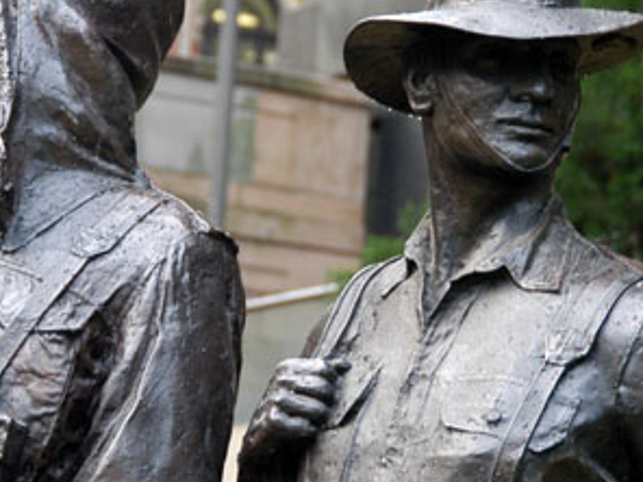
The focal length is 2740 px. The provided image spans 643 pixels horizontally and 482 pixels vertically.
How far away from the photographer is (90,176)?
5.89 m

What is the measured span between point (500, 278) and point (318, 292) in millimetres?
7215

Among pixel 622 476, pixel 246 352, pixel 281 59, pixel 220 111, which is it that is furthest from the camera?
pixel 281 59

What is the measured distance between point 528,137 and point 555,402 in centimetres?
57

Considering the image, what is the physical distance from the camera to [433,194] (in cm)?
570

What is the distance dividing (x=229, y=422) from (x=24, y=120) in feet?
2.57

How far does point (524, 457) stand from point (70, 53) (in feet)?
4.52

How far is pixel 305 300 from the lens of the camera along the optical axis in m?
12.8

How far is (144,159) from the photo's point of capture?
53.8 feet

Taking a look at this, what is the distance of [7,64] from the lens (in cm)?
581

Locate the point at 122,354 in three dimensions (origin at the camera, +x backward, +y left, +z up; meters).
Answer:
(-5.58, 0.41, -0.23)

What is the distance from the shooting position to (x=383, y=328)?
18.6ft

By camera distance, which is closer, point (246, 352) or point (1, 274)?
point (1, 274)

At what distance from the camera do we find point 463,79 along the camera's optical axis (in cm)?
559

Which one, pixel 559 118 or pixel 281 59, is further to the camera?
pixel 281 59

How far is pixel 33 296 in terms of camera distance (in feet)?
18.6

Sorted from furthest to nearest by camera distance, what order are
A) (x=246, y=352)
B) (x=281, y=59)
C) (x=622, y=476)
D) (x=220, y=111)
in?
1. (x=281, y=59)
2. (x=220, y=111)
3. (x=246, y=352)
4. (x=622, y=476)

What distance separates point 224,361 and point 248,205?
11610mm

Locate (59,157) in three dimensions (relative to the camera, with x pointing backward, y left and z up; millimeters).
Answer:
(-5872, 563, 180)

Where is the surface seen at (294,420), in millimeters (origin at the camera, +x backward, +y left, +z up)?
(-5533, 55, -363)

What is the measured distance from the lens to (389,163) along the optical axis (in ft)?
60.1

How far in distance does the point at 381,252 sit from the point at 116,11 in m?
5.67

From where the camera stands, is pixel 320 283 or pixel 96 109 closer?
pixel 96 109
